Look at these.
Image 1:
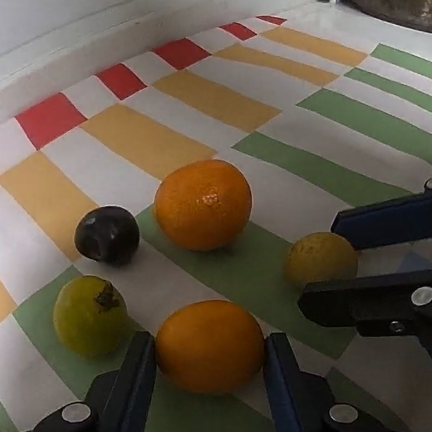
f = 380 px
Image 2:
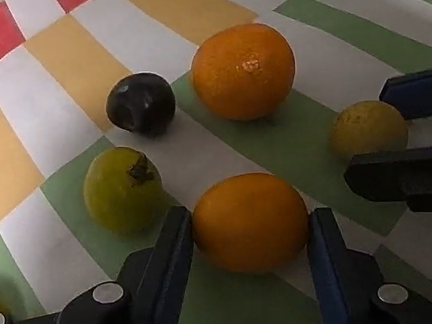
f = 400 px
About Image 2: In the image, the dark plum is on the left.
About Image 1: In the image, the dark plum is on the left.
